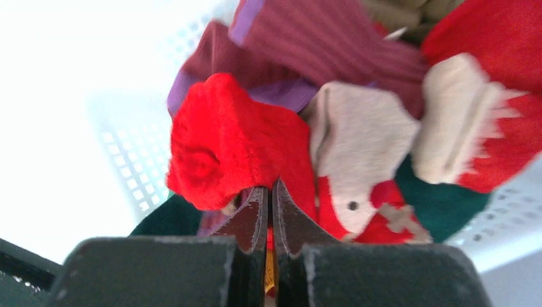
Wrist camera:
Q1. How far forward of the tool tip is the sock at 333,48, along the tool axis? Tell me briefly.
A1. 8.3 centimeters from the fingertips.

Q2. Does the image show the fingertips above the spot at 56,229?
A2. Yes.

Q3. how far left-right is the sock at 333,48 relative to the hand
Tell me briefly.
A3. From here, 4.1 centimeters to the right.

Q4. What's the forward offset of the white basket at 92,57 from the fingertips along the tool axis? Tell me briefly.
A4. Approx. 18.8 centimeters.

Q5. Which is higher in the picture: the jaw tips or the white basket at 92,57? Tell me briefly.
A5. In the picture, the white basket at 92,57 appears higher than the jaw tips.

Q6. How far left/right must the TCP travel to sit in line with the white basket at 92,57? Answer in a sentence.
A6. I'd say 19.5 centimeters to the left.

